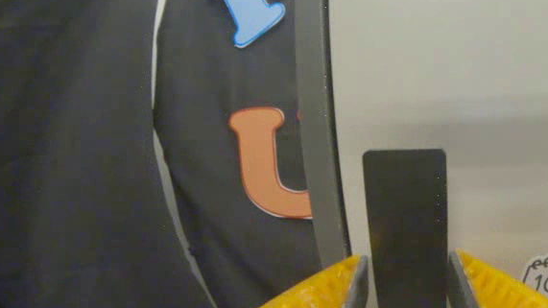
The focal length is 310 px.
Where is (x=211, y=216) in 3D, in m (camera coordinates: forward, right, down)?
(0.852, -0.188, 0.196)

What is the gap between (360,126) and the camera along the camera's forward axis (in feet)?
0.54

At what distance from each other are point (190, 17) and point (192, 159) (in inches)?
20.16

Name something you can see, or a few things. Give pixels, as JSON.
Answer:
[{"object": "dark upright handle", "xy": [404, 248]}]

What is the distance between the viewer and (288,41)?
75.0 cm

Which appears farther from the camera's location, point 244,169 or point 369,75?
point 244,169

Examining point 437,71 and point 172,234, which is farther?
point 172,234

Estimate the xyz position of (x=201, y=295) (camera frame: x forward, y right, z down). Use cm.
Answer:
(91.5, -29.4, 52.1)

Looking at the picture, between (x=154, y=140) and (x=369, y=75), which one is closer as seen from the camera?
(x=369, y=75)

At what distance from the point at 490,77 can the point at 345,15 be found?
9.3cm

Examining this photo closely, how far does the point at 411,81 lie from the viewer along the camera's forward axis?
0.484 ft

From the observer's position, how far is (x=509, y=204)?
0.416 ft

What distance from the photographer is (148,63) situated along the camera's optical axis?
88.3 centimetres

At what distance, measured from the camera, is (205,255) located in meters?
0.90

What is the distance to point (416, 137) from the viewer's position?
0.15 meters

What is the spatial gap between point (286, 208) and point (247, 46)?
0.50m

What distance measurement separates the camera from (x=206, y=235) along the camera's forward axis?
0.88 m

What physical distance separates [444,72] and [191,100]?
822 mm
